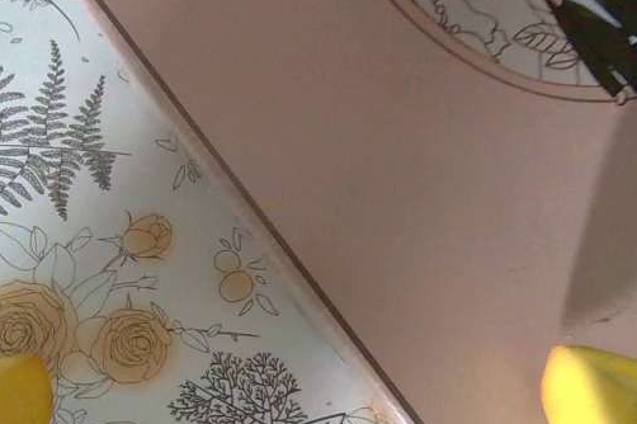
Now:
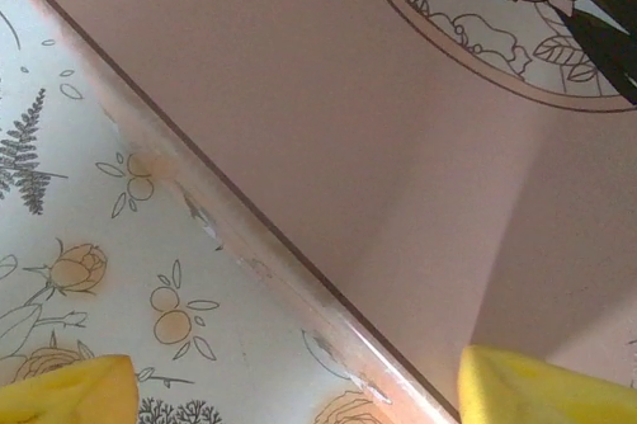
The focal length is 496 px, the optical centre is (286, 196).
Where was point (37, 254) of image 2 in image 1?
[109, 225]
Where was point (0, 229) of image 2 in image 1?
[75, 204]
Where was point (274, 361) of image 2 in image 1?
hidden
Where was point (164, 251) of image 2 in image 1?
[223, 218]
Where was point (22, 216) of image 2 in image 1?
[93, 192]
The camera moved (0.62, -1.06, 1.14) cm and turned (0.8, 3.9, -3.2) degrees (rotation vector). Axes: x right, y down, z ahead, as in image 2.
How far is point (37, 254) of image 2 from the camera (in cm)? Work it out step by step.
Same point in image 1: (109, 225)
Lens distortion: small
With the camera's turn undone = (109, 225) rotated by (-0.8, -3.9, 3.2) degrees = (68, 222)
Shift in y = 222 - 254 = -32 px
Pixels from centre = 222 - 196 = 26 px
Depth = (focal length * move down - pixels from centre * move ahead) / shift = (496 * (-1.06) - 26 * 1.14) / (-32) = (-525.76 - 29.64) / (-32) = -555.4 / (-32) = 17.4 cm
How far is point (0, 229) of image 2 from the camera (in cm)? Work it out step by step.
Same point in image 1: (75, 204)
Lens distortion: small
With the camera's turn undone = (75, 204) rotated by (-0.8, -3.9, 3.2) degrees = (34, 198)
Shift in x = 34 - 0 = 34 px
Pixels from centre = 34 - 286 = -252 px
Depth = (focal length * move right - pixels from centre * move ahead) / shift = (496 * 0.62 - (-252) * 1.14) / 34 = (307.52 - (-287.28)) / 34 = 594.8 / 34 = 17.5 cm
